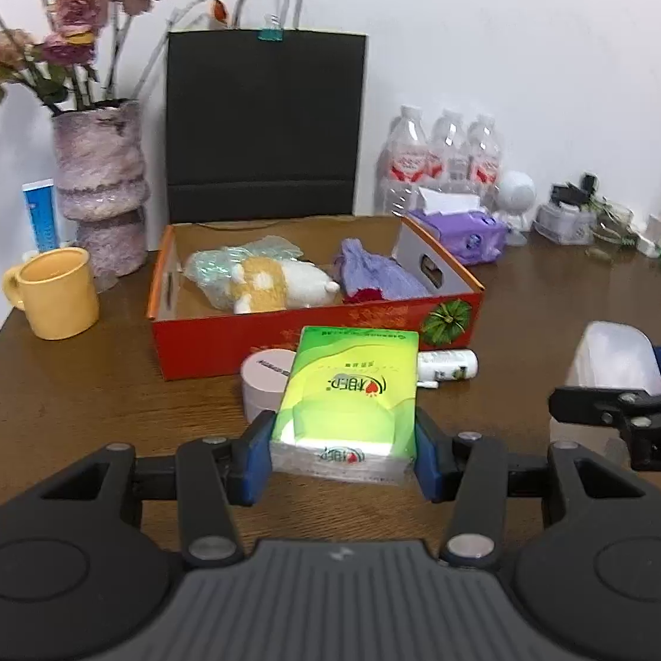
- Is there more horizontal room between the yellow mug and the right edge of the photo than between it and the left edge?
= yes
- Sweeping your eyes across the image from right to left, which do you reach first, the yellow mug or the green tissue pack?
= the green tissue pack
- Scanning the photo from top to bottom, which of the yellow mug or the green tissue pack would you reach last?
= the green tissue pack
